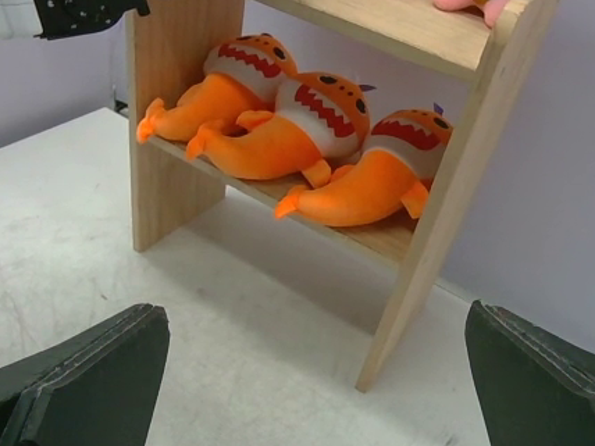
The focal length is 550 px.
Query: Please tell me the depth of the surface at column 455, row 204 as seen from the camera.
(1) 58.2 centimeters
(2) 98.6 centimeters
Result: 1
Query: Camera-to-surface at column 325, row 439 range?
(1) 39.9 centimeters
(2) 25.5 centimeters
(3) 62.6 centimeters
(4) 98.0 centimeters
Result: 3
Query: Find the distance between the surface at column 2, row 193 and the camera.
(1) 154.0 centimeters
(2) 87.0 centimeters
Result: 2
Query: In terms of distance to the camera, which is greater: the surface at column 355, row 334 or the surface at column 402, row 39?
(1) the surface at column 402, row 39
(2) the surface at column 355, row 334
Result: 2
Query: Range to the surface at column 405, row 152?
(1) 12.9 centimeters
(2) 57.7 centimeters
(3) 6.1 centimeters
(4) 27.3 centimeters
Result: 2
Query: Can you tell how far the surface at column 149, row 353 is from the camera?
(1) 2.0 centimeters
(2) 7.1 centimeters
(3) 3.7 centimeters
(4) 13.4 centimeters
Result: 4
